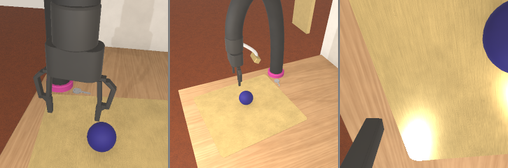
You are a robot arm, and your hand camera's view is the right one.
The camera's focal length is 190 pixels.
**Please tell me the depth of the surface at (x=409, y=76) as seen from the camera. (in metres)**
0.228

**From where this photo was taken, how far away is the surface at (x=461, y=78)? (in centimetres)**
22.3

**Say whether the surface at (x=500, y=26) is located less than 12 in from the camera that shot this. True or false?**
true

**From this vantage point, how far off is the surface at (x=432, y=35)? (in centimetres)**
19.4

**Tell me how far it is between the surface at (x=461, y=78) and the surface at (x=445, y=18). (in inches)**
3.0

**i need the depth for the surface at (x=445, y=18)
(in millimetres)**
181

